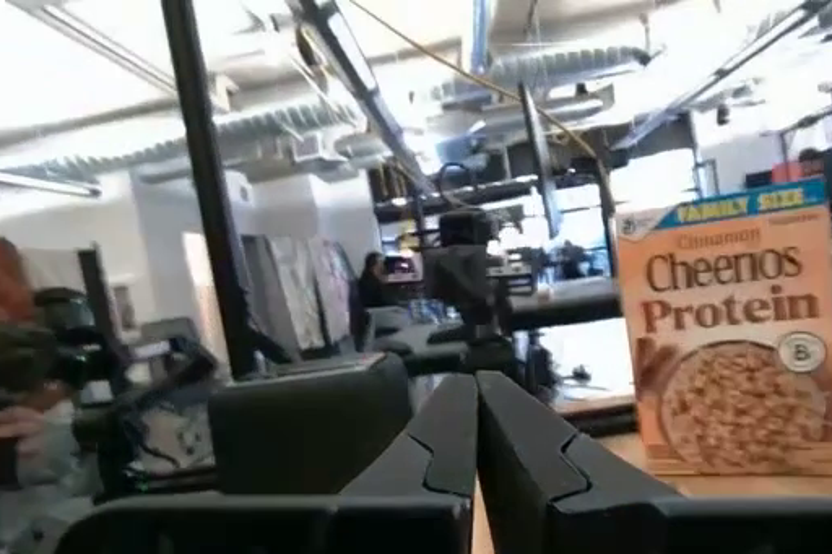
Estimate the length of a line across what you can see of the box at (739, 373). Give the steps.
Physical size ≈ 30.0 cm
Edges: (718, 196), (752, 474)
Size in the image = √((752 − 718)² + (474 − 196)²) = 280 px
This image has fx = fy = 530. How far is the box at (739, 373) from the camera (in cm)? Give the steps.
Depth = focal length × physical size / size in the image = 530 × 30.0 / 280 = 56.8 cm
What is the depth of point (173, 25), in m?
0.698
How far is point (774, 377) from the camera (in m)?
0.545
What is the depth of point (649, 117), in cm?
526.5
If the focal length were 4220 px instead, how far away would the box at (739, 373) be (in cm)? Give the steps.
Depth = focal length × physical size / size in the image = 4220 × 30.0 / 280 = 452.1 cm
